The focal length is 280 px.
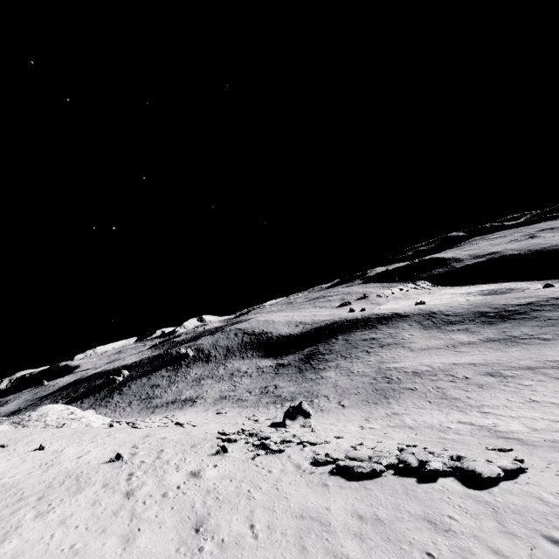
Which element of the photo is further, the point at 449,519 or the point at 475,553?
the point at 449,519

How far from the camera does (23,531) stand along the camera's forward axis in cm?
1128

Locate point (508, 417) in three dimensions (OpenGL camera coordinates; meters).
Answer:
(17.41, -10.51, -21.22)

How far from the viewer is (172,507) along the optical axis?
12.4m

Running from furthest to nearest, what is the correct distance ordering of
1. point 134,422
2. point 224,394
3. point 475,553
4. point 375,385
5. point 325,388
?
point 224,394 > point 325,388 > point 375,385 > point 134,422 > point 475,553

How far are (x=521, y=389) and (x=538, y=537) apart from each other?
21.9 meters

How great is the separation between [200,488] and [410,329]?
60602 millimetres

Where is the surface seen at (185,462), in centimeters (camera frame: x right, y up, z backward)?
(-581, -1131, -1728)

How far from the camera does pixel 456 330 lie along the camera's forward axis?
56.4 m

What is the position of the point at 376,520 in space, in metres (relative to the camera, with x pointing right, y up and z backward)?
(3.64, -8.99, -10.44)

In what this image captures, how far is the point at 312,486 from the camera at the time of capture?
13078mm

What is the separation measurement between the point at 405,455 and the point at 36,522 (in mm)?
17324

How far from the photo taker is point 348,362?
5206 cm

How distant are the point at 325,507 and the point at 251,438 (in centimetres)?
1119

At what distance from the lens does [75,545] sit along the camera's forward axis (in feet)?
34.0

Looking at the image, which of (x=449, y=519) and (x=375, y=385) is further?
(x=375, y=385)

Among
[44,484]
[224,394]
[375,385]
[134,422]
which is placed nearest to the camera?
[44,484]

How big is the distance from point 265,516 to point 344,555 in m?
3.56

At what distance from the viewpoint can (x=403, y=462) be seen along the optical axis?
1423cm

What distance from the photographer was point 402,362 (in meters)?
43.8

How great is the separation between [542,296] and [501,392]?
4944 centimetres

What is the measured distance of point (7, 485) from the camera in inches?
601

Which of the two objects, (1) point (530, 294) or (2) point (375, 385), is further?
(1) point (530, 294)
